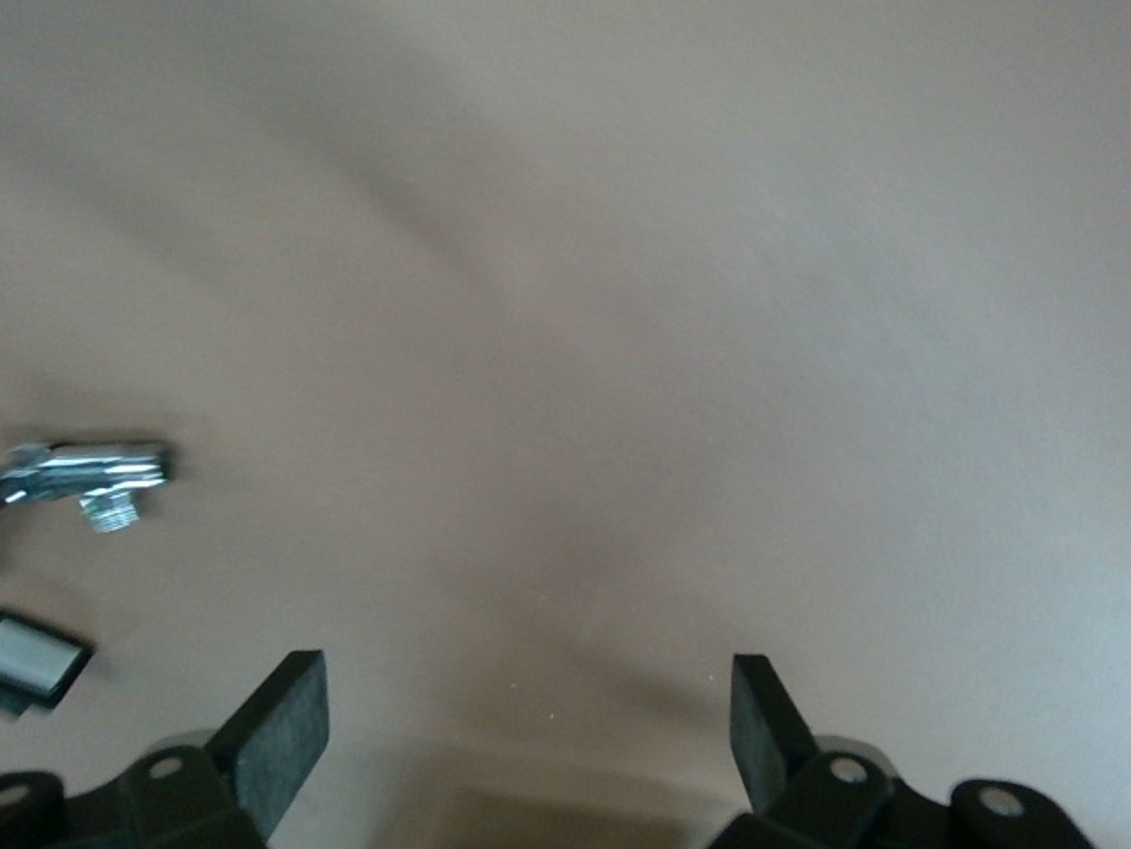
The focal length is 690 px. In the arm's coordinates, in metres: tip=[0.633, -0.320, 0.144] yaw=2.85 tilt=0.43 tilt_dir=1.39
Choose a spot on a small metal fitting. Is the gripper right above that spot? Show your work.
Small metal fitting: at (87, 476)
Going straight down, the gripper lands at: (526, 404)
Offset right in the picture ≈ -0.183 m
Offset up in the picture ≈ -0.017 m
Picture right, in the arm's axes = (cos(yaw), sin(yaw)) = (cos(2.85), sin(2.85)) = (-0.958, 0.287)
Picture up, in the arm's axes = (-sin(yaw), cos(yaw)) = (-0.287, -0.958)
Move = offset right × picture right + offset up × picture up = -0.183 × (-0.958, 0.287) + (-0.017) × (-0.287, -0.958) = (0.180, -0.036) m
New position = tip + move = (0.633, -0.320) + (0.180, -0.036) = (0.813, -0.356) m
Distance to move = √(0.180² + (-0.036)²) = 0.184 m
Lined up (within 0.02 m)? 0.184 ≥ 0.02, so no
